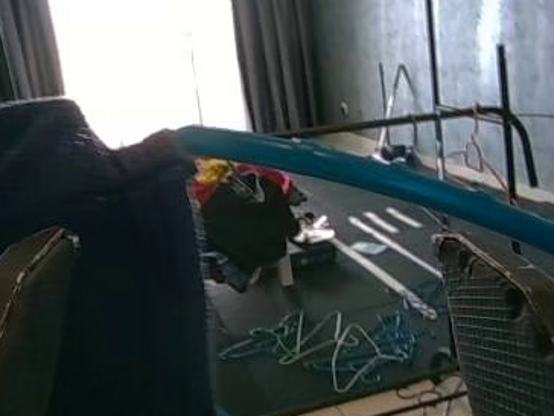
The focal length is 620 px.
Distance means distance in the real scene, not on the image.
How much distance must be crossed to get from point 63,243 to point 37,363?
0.020 meters

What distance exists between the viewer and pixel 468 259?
10.2cm

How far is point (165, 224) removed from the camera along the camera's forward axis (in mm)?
118

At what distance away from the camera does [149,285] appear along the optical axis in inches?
4.56

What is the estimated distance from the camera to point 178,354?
11.6 centimetres

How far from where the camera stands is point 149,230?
0.118 metres

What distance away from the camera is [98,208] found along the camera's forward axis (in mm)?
119

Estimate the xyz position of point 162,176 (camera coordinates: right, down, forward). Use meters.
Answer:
(-0.023, -0.006, 0.121)

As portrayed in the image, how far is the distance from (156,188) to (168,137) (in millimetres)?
24

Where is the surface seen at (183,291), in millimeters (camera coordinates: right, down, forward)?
(-18, 16, 116)

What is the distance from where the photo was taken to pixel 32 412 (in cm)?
8.1

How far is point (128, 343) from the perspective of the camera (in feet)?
0.375

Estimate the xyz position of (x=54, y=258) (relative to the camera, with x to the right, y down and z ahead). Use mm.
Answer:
(-33, 8, 91)

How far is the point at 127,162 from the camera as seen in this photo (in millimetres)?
121
